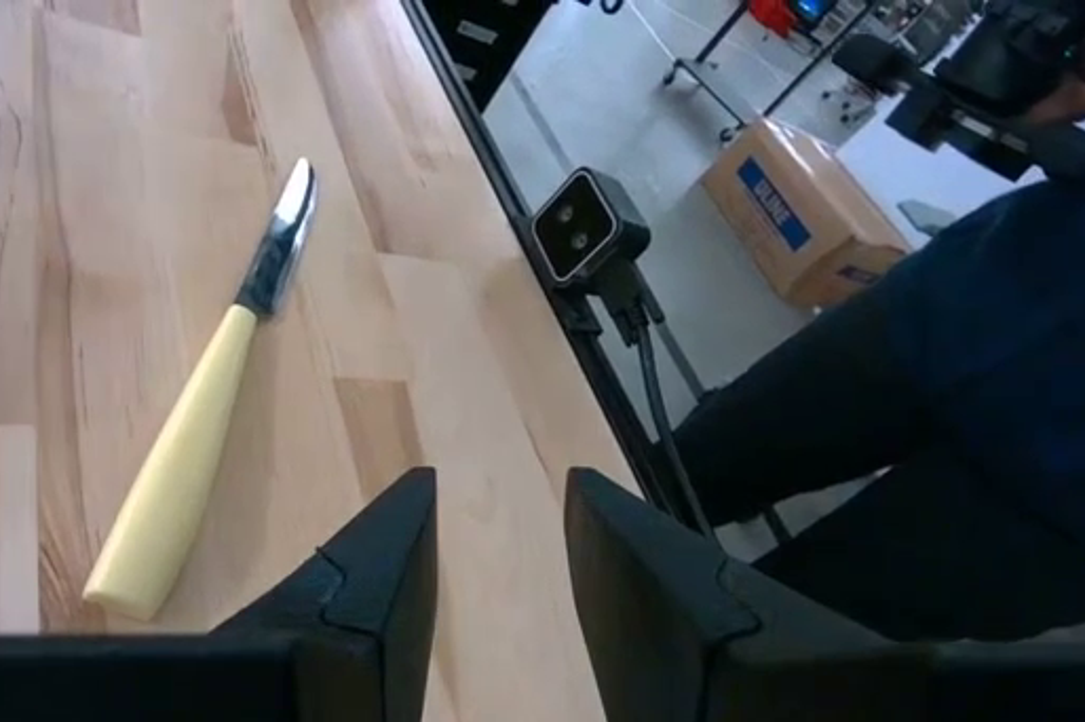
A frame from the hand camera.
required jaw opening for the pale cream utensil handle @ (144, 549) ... 2 centimetres.
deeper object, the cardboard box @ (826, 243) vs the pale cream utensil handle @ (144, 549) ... The cardboard box.
